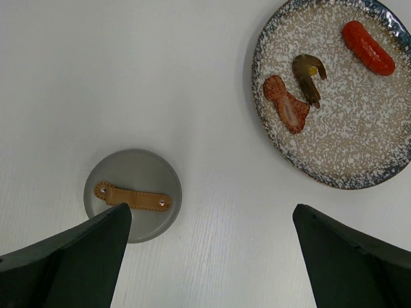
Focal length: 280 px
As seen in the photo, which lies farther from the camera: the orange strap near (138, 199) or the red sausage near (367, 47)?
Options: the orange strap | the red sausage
the red sausage
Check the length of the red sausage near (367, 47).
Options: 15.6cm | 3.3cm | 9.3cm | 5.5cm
9.3cm
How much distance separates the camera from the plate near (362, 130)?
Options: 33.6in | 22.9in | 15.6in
15.6in
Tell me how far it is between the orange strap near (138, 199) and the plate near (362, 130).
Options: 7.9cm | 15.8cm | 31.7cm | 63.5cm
31.7cm
